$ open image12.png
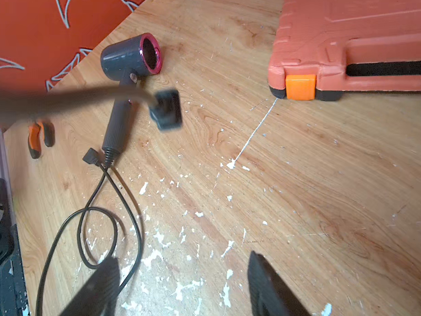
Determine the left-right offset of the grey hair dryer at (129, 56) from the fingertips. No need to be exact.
4 inches left.

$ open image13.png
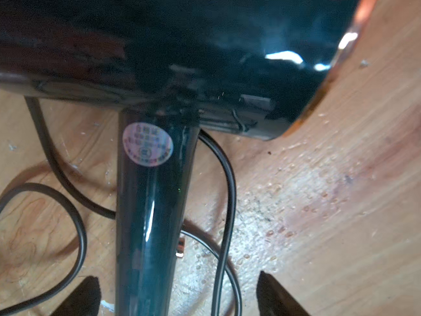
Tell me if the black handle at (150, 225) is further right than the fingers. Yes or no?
No.

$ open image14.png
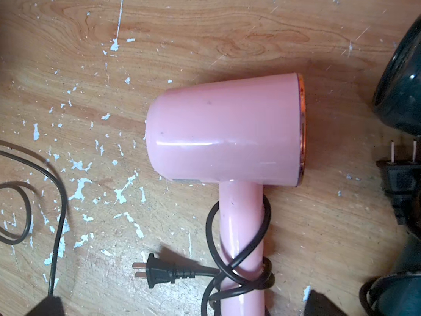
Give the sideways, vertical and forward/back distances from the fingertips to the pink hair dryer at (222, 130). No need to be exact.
1 inch right, 1 inch up and 4 inches forward.

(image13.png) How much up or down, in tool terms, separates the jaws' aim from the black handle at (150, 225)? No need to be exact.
1 inch up.

